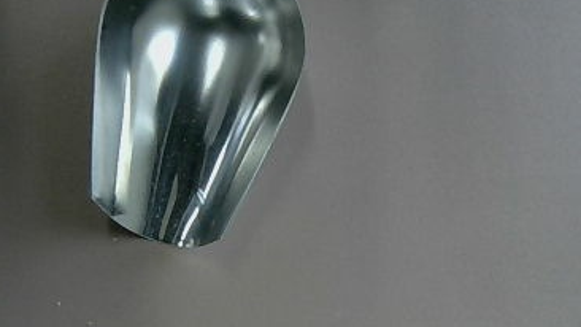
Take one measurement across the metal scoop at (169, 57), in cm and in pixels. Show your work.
True size ~ 9.8 cm
Edge pixels: (95, 53), (303, 65)
Size in pixels = sqrt((303 - 95)**2 + (65 - 53)**2) = 208 px
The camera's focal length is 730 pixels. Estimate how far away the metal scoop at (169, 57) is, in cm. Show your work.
Depth = focal length * true size / size in pixels = 730 * 9.8 / 208 = 34.4 cm
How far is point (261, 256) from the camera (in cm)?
38.5
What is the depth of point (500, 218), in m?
0.393
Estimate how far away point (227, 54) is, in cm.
35.9
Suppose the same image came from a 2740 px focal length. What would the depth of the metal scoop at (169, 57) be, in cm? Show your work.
Depth = focal length * true size / size in pixels = 2740 * 9.8 / 208 = 129.1 cm
